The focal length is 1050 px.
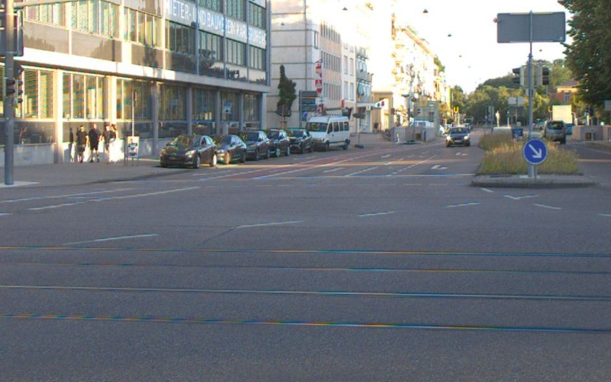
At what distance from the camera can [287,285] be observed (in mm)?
9998

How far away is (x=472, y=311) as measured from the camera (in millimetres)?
8445

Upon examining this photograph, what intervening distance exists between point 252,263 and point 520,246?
3.40 meters

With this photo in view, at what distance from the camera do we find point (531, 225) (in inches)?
596

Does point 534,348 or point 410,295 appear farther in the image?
point 410,295

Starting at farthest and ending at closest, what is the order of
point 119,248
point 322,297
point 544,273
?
point 119,248 > point 544,273 > point 322,297

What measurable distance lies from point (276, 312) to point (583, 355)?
263 cm

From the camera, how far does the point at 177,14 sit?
6341 centimetres

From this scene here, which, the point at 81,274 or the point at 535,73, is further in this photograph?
the point at 535,73

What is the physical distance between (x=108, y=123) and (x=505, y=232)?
3804 cm

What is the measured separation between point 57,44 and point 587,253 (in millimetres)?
38141

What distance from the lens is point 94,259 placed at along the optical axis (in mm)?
12017

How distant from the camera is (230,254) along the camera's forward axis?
12.2 meters

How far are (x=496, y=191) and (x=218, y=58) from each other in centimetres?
5114

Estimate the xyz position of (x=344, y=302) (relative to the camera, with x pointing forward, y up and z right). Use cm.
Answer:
(909, -90, 34)

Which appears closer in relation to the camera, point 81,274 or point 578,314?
point 578,314

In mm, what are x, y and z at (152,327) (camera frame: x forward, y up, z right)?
(7851, -962, -1133)

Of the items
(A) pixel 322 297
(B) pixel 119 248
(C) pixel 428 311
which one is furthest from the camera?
(B) pixel 119 248

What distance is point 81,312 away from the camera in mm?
8707

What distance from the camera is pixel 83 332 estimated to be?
7.68m

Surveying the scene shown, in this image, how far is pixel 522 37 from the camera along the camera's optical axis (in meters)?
30.8

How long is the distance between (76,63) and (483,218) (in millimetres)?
34971

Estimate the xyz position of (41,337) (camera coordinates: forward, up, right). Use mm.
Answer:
(7579, -990, -1891)
